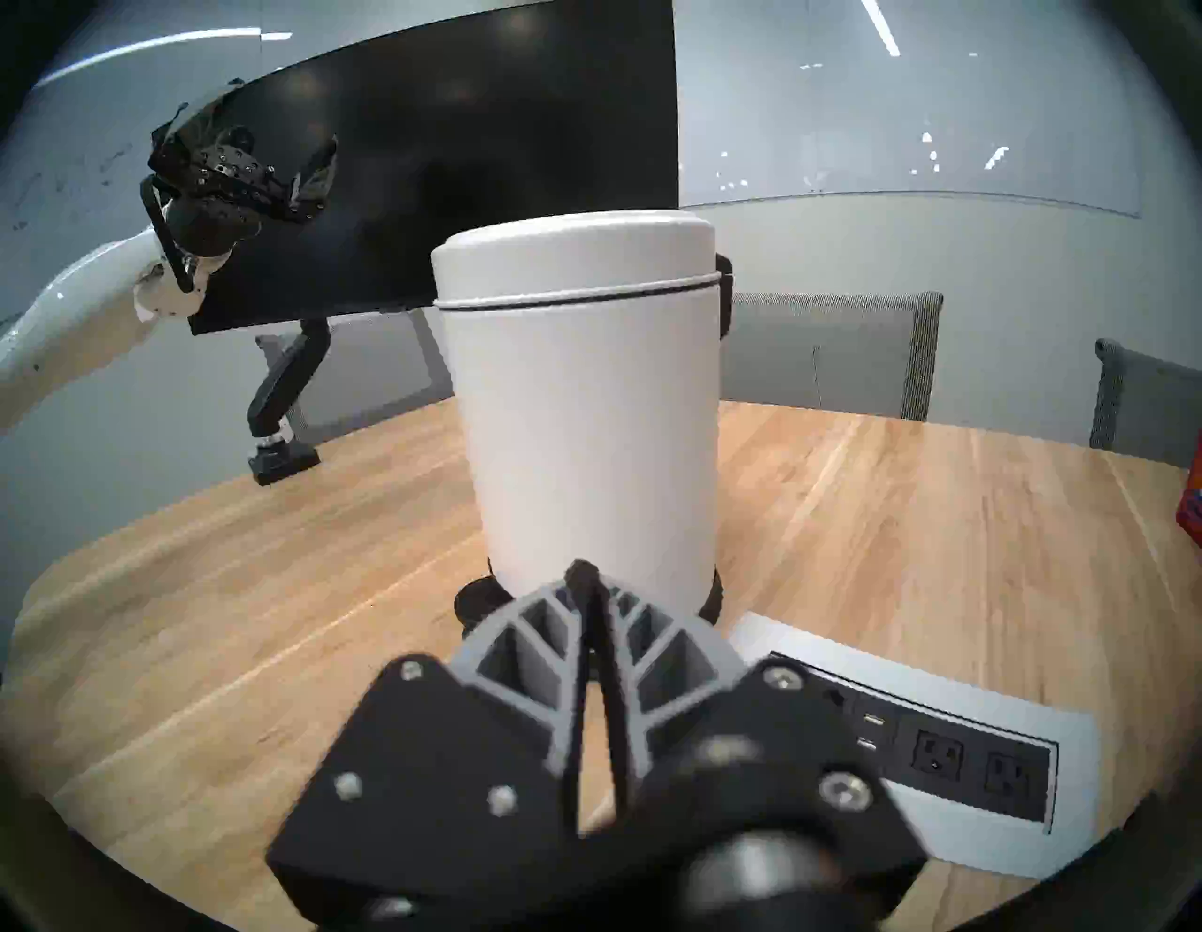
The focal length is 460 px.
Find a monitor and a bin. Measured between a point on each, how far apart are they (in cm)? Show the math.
Monitor: pixel (495, 130), depth ≈ 46.7 cm
Bin: pixel (585, 416), depth ≈ 22.3 cm
Difference across the image ≈ 35.6 cm
Depth difference = 46.7 − 22.3 = 24.4 cm
Total distance = √(difference across the image² + depth difference²) = √(35.6² + 24.4²) = 43.2 cm
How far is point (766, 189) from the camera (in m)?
2.06
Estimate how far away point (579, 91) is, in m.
0.45
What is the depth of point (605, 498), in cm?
24.4
